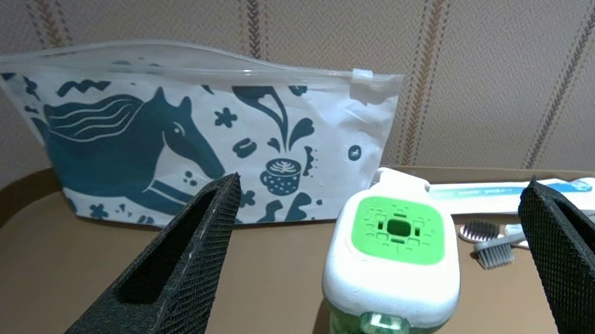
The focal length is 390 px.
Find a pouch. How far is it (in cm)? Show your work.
Location: (197, 136)
Endpoints: (22, 117), (381, 160)
Apparent span = √((381 − 22)² + (160 − 117)²) = 362 px
Physical span ≈ 22.8 cm
Depth = focal length × physical span ÷ apparent span = 390 × 22.8 ÷ 362 = 24.6 cm
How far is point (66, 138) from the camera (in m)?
0.24
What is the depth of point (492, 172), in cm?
31.8
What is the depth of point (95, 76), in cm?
21.6
